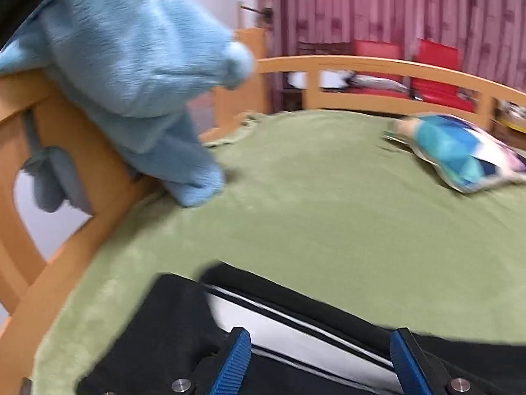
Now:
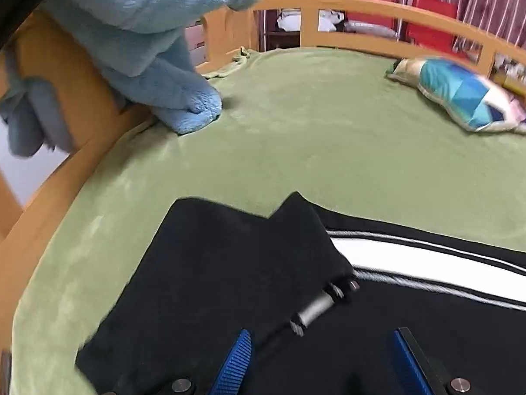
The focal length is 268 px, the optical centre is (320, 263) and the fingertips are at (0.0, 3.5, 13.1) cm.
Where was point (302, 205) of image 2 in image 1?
[280, 290]
